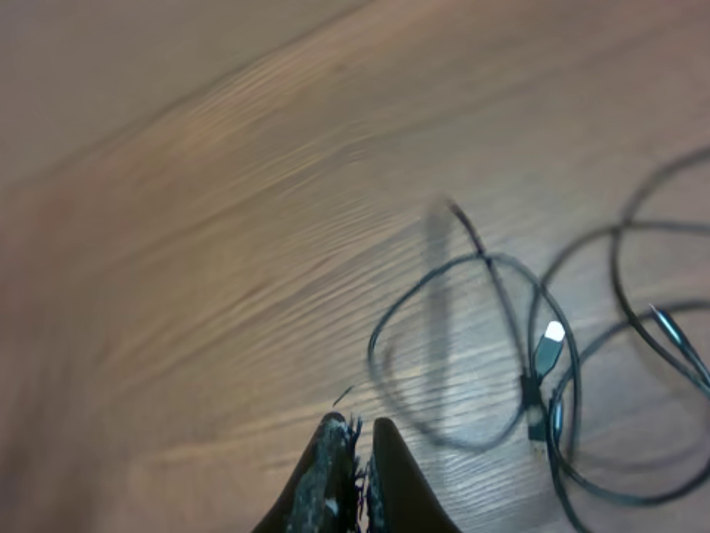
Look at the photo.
<question>Based on this photo, what's the distance between the surface at (77,468) and the surface at (587,412) in inches?</question>
<answer>18.5 inches</answer>
<question>Find the distance between the surface at (167,58) and the camera. Answer in inches.</question>
<answer>20.0 inches</answer>
<question>How far off is the surface at (587,412) from whoever took this picture in inches?</question>
<answer>13.3 inches</answer>
<question>is the surface at (460,28) further away than 40 inches from cam
Write 1 for yes and 0 for no.</question>
<answer>0</answer>
<question>I want to know how far the surface at (198,296) is from the camera. Answer in inches.</question>
<answer>18.9 inches</answer>
<question>I need to know: is the surface at (148,28) over 10 inches from the camera? Write 1 for yes and 0 for no.</question>
<answer>1</answer>
<question>Where along the depth axis is the surface at (212,200), counting from the camera in inches?</question>
<answer>19.9 inches</answer>
